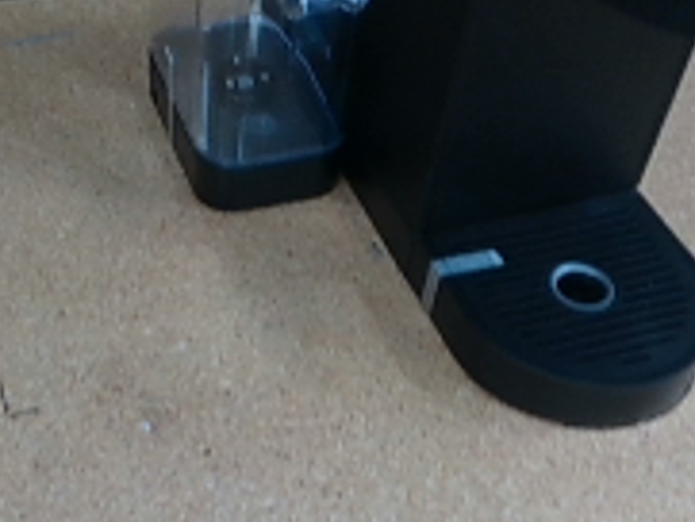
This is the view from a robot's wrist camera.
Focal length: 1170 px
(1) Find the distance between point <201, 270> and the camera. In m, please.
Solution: about 0.55 metres
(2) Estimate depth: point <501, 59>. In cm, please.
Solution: about 49 centimetres
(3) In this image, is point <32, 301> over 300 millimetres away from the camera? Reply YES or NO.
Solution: YES
